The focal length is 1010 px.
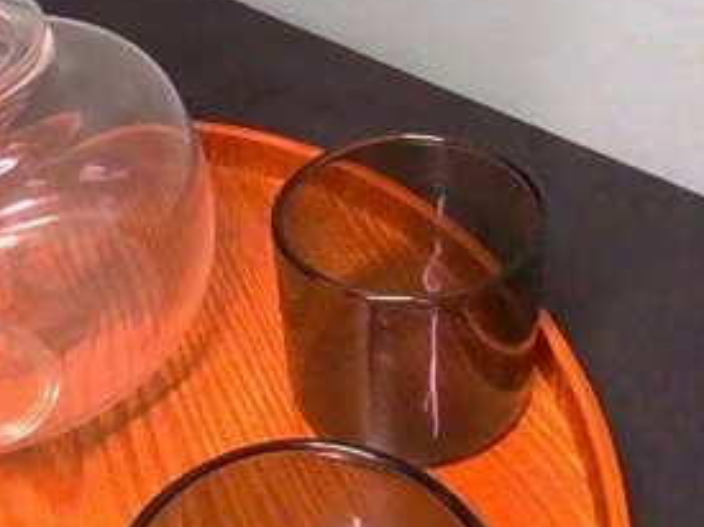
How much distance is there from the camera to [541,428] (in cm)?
26.1

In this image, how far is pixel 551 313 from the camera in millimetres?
305

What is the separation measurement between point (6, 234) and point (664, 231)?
0.21 metres

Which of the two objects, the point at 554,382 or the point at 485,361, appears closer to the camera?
the point at 485,361

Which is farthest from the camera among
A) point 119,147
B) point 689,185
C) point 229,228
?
point 689,185

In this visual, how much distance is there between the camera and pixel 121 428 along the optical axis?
0.27 meters

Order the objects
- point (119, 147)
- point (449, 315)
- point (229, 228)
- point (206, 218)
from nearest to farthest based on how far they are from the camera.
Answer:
point (449, 315), point (119, 147), point (206, 218), point (229, 228)

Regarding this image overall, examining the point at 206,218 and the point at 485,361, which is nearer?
the point at 485,361

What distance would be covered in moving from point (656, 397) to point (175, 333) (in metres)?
0.13

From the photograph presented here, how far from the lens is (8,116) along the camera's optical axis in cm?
23.6

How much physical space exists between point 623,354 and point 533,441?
0.156ft

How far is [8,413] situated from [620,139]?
24.2 centimetres

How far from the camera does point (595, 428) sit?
0.24 meters

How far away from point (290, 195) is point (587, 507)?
103 millimetres

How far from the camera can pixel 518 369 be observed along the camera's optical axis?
24.9 centimetres

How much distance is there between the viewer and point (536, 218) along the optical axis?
238 millimetres

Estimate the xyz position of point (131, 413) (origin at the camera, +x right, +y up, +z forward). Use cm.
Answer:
(-6.1, -4.1, 27.3)

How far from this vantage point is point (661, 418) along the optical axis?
0.27 m

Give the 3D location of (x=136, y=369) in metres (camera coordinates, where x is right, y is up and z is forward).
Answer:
(-0.056, -0.028, 0.259)

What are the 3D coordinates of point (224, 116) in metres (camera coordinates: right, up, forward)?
(-0.052, 0.059, 0.405)

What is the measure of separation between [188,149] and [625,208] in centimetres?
15.4

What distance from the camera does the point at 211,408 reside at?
0.27 m
